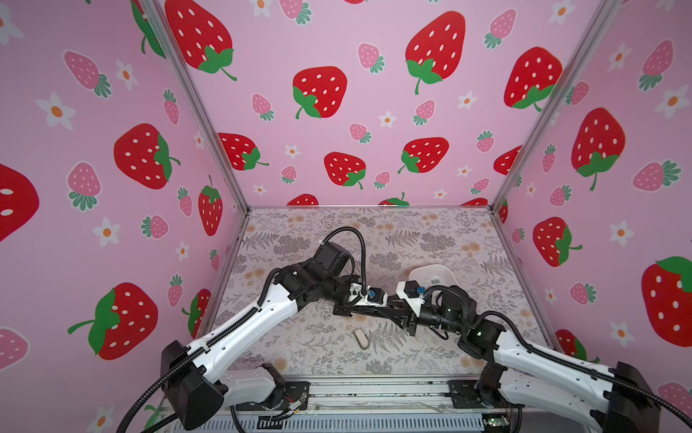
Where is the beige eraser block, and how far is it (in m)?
(359, 334), 0.843 m
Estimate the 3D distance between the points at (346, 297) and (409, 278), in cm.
37.8
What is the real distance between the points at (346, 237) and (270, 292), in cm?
65.5
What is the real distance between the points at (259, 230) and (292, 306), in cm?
74.9
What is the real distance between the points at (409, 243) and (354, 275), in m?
0.516
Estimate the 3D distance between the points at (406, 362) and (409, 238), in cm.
49.7
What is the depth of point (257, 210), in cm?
123.4
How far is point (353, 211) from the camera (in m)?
1.228
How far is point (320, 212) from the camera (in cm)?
122.5
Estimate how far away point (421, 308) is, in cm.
64.4
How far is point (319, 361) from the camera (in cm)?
81.6
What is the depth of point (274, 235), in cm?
113.8
